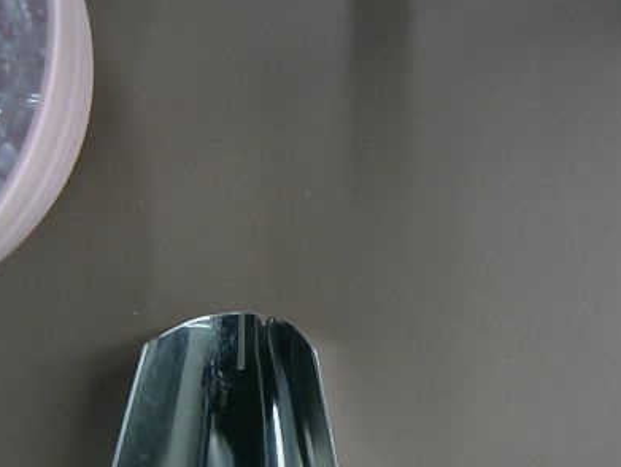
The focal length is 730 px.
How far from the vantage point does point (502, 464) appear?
29.5 cm

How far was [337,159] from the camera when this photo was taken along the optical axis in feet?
1.027

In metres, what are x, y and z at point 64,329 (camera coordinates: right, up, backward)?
(-0.105, -0.042, -0.324)

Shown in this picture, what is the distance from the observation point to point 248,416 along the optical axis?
291 millimetres

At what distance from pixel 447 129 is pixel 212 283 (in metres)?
0.119

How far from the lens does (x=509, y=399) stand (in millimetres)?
296

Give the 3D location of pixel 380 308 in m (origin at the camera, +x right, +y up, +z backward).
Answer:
(0.029, -0.032, -0.306)

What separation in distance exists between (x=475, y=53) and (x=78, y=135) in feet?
0.528

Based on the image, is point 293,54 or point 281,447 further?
point 293,54

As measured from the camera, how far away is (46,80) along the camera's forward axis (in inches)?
8.91

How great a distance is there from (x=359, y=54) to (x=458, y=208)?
0.254 feet

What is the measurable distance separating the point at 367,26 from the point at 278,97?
0.048 m

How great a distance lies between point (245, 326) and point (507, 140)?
0.134 meters

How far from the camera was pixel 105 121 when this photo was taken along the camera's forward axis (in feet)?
1.073

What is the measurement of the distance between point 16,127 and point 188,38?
0.290 feet

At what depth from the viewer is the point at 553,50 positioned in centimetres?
30.4

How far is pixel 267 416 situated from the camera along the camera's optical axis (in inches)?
11.44

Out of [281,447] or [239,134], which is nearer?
[281,447]

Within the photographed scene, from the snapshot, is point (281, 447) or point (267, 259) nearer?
point (281, 447)

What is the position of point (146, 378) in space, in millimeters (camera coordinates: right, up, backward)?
(-64, -57, -292)

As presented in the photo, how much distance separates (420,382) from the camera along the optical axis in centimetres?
30.2
